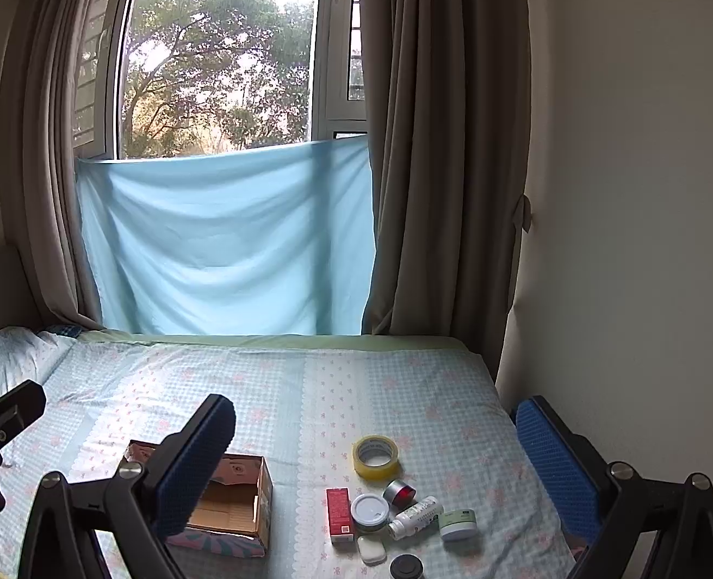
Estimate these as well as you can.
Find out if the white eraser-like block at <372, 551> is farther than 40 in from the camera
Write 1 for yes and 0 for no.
0
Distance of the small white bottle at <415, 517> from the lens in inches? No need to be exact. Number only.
19
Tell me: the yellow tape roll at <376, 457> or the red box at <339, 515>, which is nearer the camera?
red box
